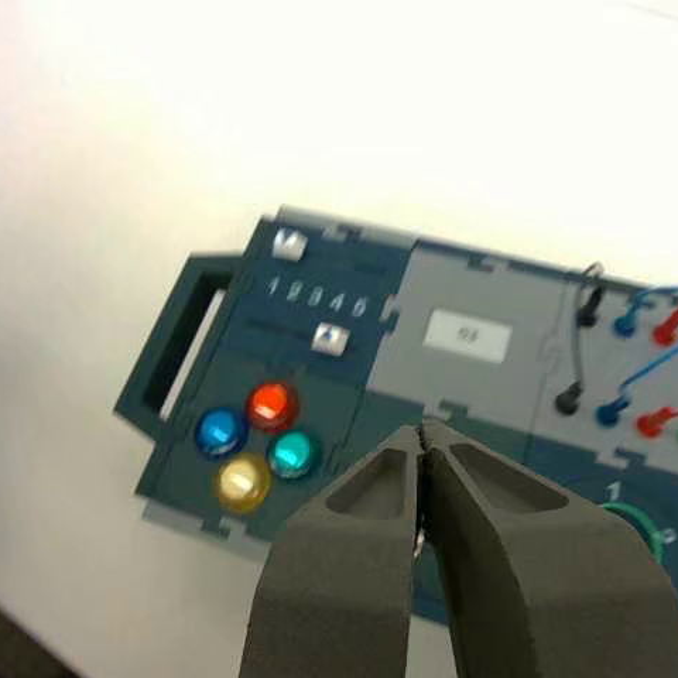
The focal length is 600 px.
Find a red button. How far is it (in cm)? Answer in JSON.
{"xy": [274, 396], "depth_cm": 35.3}
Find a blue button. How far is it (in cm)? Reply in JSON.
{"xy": [219, 424], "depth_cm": 34.9}
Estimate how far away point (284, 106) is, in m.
0.567
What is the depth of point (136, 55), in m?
0.618
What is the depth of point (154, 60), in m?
0.612
